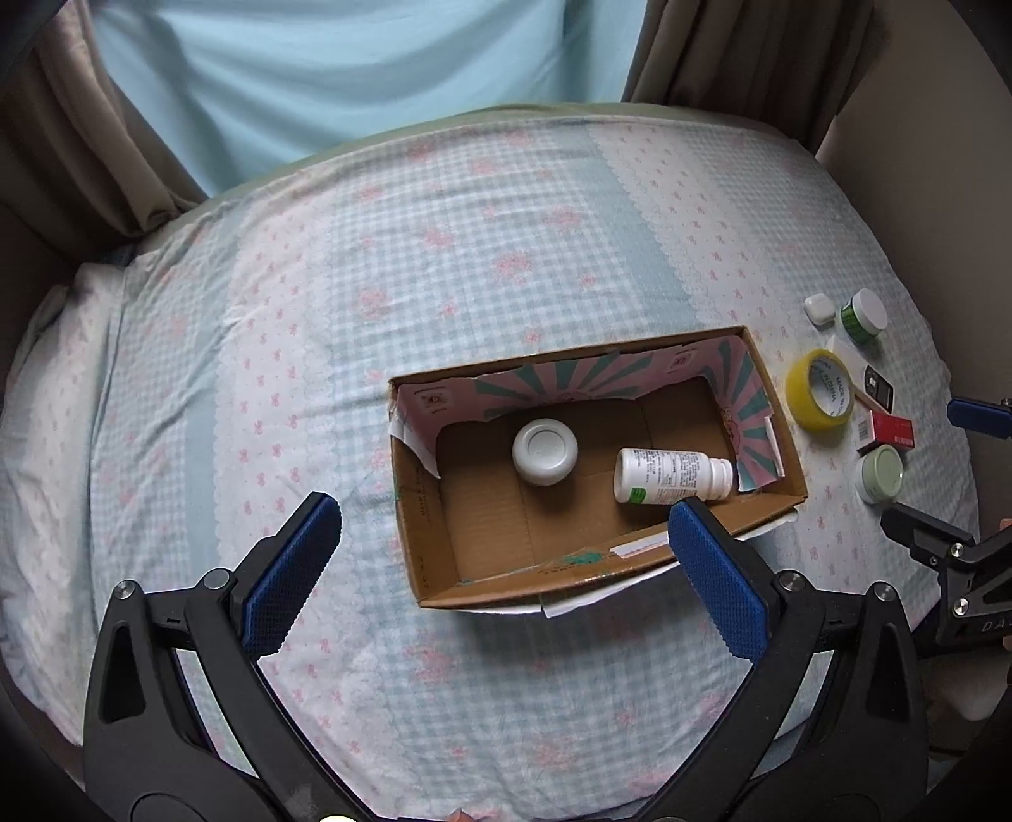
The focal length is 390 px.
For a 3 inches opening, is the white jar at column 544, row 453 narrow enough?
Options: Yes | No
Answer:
Yes
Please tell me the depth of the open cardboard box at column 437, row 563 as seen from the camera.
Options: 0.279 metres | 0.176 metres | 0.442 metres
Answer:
0.279 metres
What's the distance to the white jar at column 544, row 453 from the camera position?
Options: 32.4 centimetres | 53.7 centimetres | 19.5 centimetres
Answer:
32.4 centimetres
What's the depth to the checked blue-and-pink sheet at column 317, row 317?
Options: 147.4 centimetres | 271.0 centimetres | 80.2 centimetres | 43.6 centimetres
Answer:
43.6 centimetres
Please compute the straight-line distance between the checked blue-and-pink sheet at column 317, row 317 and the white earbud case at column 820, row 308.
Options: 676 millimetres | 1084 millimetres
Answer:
676 millimetres
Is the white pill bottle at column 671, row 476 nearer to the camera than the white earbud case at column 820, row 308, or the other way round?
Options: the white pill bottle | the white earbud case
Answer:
the white pill bottle
